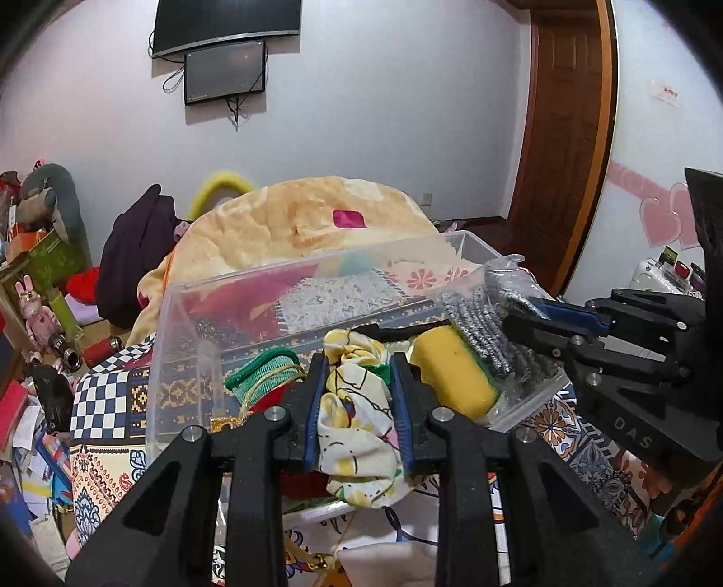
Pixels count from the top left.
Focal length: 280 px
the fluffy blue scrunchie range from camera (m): No fluffy blue scrunchie in this image.
farther from camera (the point at (418, 500) vs the point at (258, 184)): point at (258, 184)
d(the yellow sponge at (452, 375), the point at (570, 137)) (m): 2.15
depth reading for the point at (445, 64) (m): 1.25
orange blanket (x, y): (316, 221)
the wooden door distance to camera (m): 1.26
